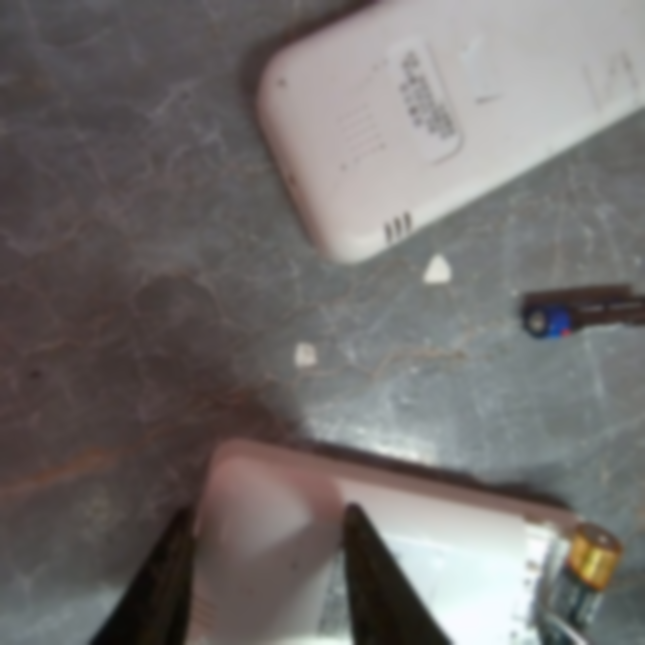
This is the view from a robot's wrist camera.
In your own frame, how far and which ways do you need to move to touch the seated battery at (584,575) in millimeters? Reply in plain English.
It needs 94 mm to the right, 23 mm down and 1 mm forward.
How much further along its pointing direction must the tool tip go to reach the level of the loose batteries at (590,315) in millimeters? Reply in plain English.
38 mm in the pointing direction.
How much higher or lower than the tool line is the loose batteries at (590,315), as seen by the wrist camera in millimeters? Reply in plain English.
Roughly 39 mm up.
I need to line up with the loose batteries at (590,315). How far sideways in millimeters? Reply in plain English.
Looks like 100 mm to the right.
